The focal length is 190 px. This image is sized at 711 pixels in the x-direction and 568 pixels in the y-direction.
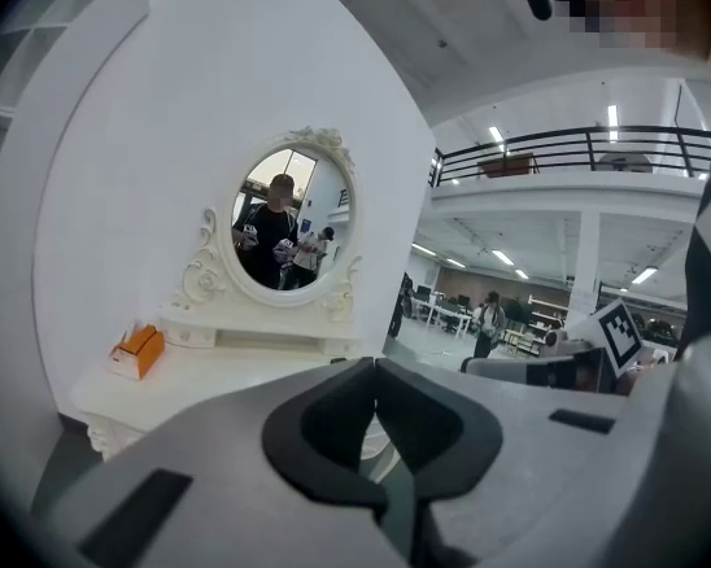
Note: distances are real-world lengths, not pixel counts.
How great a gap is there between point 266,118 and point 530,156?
144.09 inches

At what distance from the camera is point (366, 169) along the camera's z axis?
2.540 ft

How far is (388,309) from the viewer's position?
41.37 inches

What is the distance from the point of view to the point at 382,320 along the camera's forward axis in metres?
1.04

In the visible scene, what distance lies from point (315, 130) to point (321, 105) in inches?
4.81

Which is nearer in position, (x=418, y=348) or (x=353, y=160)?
(x=353, y=160)

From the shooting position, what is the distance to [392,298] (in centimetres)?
105.3

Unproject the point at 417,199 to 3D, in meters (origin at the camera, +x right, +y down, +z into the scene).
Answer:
(0.341, -0.476, 0.996)

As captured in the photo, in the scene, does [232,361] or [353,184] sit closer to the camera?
[232,361]

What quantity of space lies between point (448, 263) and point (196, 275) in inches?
189.02

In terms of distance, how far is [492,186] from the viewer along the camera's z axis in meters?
2.32

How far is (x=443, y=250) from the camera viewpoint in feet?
13.92

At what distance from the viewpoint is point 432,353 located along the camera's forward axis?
12.836 feet

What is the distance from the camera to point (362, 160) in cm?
75.3

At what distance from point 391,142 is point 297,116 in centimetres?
46.5

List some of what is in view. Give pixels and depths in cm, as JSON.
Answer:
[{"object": "tabletop", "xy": [219, 372], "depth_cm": 48.4}]

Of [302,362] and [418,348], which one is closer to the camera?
[302,362]

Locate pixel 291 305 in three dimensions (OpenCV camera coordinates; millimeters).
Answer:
(-252, 85, 759)
